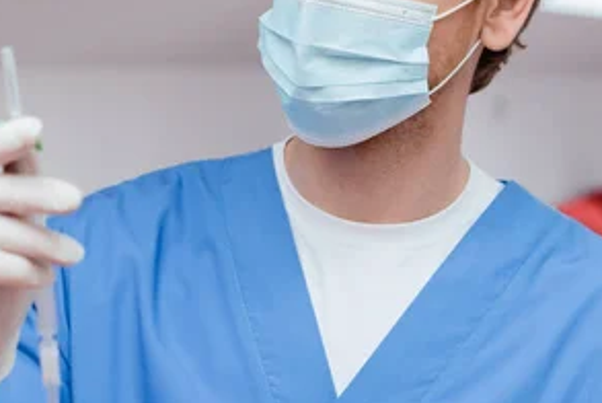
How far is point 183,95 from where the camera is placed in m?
3.36

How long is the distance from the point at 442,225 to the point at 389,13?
0.23 m

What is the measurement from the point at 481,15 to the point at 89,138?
1802 millimetres

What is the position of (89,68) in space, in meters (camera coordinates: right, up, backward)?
(-0.48, 0.30, -3.00)

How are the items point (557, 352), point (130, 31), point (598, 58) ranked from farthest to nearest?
point (598, 58) > point (130, 31) > point (557, 352)

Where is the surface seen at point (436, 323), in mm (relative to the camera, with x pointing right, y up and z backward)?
(130, -117, -1269)

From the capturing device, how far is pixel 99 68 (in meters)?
3.03

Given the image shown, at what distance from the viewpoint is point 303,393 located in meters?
1.23

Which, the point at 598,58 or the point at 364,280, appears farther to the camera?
the point at 598,58

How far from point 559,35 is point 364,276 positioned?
352cm

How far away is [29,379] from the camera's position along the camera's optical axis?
1194 millimetres

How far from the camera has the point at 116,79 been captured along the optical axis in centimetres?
310

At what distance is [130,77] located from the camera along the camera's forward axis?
10.3 ft

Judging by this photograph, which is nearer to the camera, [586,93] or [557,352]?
[557,352]

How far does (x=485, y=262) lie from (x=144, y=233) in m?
0.34

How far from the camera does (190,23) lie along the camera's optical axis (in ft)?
9.83

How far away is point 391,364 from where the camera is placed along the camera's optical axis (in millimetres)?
1241

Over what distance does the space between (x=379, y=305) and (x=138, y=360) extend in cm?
24

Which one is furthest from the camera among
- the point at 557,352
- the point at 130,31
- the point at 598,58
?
the point at 598,58

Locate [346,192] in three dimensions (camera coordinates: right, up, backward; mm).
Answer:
(45, 9, -1311)

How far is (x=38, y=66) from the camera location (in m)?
2.83

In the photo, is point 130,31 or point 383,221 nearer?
point 383,221

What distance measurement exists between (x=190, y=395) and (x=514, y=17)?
52 centimetres
